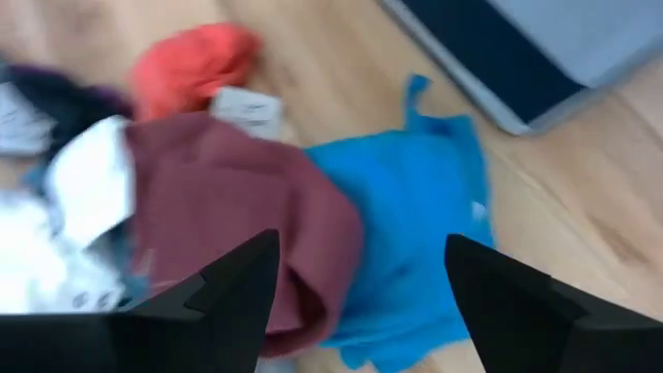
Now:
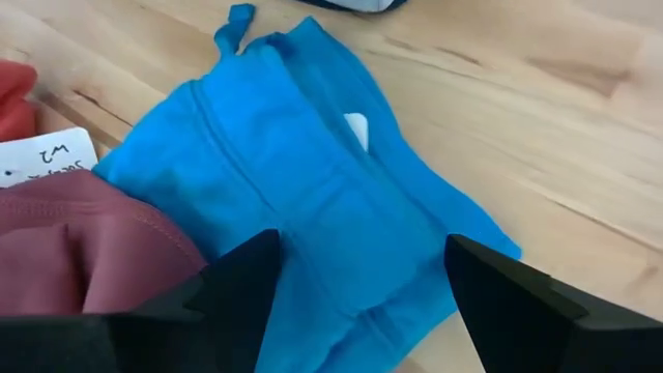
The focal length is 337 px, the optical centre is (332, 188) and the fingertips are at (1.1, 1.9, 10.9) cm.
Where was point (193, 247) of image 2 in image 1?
[362, 234]
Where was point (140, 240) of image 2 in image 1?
[336, 217]
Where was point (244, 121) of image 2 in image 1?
[422, 179]
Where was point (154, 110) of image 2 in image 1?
[360, 139]
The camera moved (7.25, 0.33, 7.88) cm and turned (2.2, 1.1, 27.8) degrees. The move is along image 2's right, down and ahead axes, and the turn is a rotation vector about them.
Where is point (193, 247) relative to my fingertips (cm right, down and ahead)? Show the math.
In image 1: (362, 234)
Lens distortion: small
Without the rotation = (362, 234) rotated by (-2.2, -1.1, -27.8) degrees = (377, 229)
Disparity in x = 377 - 193 = 184 px
Pixels from centre = 377 - 332 = 45 px
Depth = (focal length * move right - pixels from centre * move ahead) / disparity = (337 * 7.25 - 45 * 7.88) / 184 = (2443.25 - 354.6) / 184 = 2088.65 / 184 = 11.4 cm
Right of the camera = (x - centre x) * depth / focal length = (193 - 332) * 11.4 / 337 = -4.7 cm
Down from the camera = (y - centre y) * depth / focal length = (247 - 188) * 11.4 / 337 = 2.0 cm
Offset = (right, down, depth) - fingertips = (-4.7, 2.0, 11.4) - (1.1, 1.9, 10.9) = (-5.8, 0.1, 0.5) cm
Between the fingers? no
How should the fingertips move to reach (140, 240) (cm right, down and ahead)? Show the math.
In image 1: (336, 217)
Lens distortion: small
Without the rotation = (336, 217) rotated by (-2.2, -1.1, -27.8) degrees = (346, 226)
Disparity in x = 346 - 140 = 206 px
Pixels from centre = 346 - 332 = 14 px
Depth = (focal length * move right - pixels from centre * move ahead) / disparity = (337 * 7.25 - 14 * 7.88) / 206 = (2443.25 - 110.32) / 206 = 2332.93 / 206 = 11.3 cm
Right of the camera = (x - centre x) * depth / focal length = (140 - 332) * 11.3 / 337 = -6.4 cm
Down from the camera = (y - centre y) * depth / focal length = (240 - 188) * 11.3 / 337 = 1.7 cm
Offset = (right, down, depth) - fingertips = (-6.4, 1.7, 11.3) - (1.1, 1.9, 10.9) = (-7.5, -0.2, 0.4) cm
Between the fingers? no
